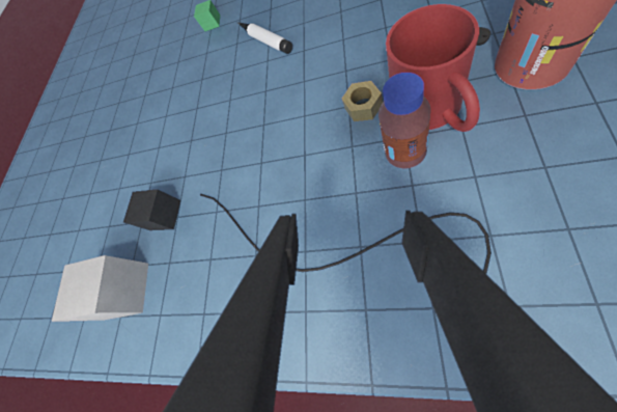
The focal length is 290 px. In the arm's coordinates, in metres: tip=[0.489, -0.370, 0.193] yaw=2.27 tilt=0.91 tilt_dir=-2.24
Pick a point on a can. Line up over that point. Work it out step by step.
Can: at (562, 7)
Where the gripper would land if it went straight down: (384, 273)
Gap right in the picture: about 0.154 m
Gap up in the picture: about 0.168 m
Picture right, in the arm's axes = (cos(yaw), sin(yaw)) = (cos(2.27), sin(2.27)) = (-0.644, 0.765)
Picture up, in the arm's axes = (-sin(yaw), cos(yaw)) = (-0.765, -0.644)
Move = gap right * picture right + gap up * picture up = 0.154 * (-0.644, 0.765) + 0.168 * (-0.765, -0.644) = (-0.228, 0.010) m
Target = tip + move = (0.489, -0.370) + (-0.228, 0.010) = (0.261, -0.360) m
Distance to move = sqrt((-0.228)^2 + 0.010^2) = 0.228 m
Lined up before the move (within 0.02 m)? 0.228 >= 0.02, so no
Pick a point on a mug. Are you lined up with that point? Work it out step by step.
Mug: at (438, 46)
Where the gripper would land if it went straight down: (384, 273)
Gap right in the picture: about 0.081 m
Gap up in the picture: about 0.209 m
Picture right, in the arm's axes = (cos(yaw), sin(yaw)) = (cos(2.27), sin(2.27)) = (-0.644, 0.765)
Picture up, in the arm's axes = (-sin(yaw), cos(yaw)) = (-0.765, -0.644)
Move = gap right * picture right + gap up * picture up = 0.081 * (-0.644, 0.765) + 0.209 * (-0.765, -0.644) = (-0.212, -0.073) m
Target = tip + move = (0.489, -0.370) + (-0.212, -0.073) = (0.277, -0.443) m
Distance to move = sqrt((-0.212)^2 + (-0.073)^2) = 0.224 m
Lined up (within 0.02 m)? 0.224 >= 0.02, so no
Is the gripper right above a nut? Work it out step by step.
Nut: at (359, 94)
Where the gripper would land if it went straight down: (384, 273)
Gap right in the picture: about -0.005 m
Gap up in the picture: about 0.203 m
Picture right, in the arm's axes = (cos(yaw), sin(yaw)) = (cos(2.27), sin(2.27)) = (-0.644, 0.765)
Picture up, in the arm's axes = (-sin(yaw), cos(yaw)) = (-0.765, -0.644)
Move = gap right * picture right + gap up * picture up = -0.005 * (-0.644, 0.765) + 0.203 * (-0.765, -0.644) = (-0.152, -0.135) m
Target = tip + move = (0.489, -0.370) + (-0.152, -0.135) = (0.337, -0.505) m
Distance to move = sqrt((-0.152)^2 + (-0.135)^2) = 0.203 m
Lined up (within 0.02 m)? 0.203 >= 0.02, so no
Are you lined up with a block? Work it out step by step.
Block: at (101, 290)
Where the gripper would land if it went straight down: (384, 273)
Gap right in the picture: about -0.275 m
Gap up in the picture: about -0.007 m
Picture right, in the arm's axes = (cos(yaw), sin(yaw)) = (cos(2.27), sin(2.27)) = (-0.644, 0.765)
Picture up, in the arm's axes = (-sin(yaw), cos(yaw)) = (-0.765, -0.644)
Move = gap right * picture right + gap up * picture up = -0.275 * (-0.644, 0.765) + (-0.007) * (-0.765, -0.644) = (0.182, -0.206) m
Target = tip + move = (0.489, -0.370) + (0.182, -0.206) = (0.671, -0.576) m
Distance to move = sqrt(0.182^2 + (-0.206)^2) = 0.275 m
Lined up (within 0.02 m)? 0.275 >= 0.02, so no
